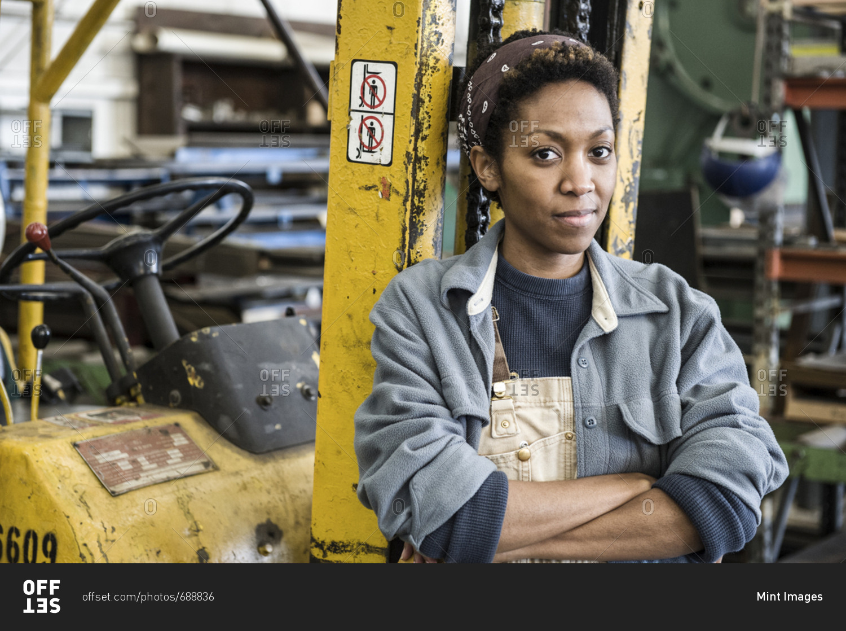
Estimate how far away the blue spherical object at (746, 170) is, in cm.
400.8
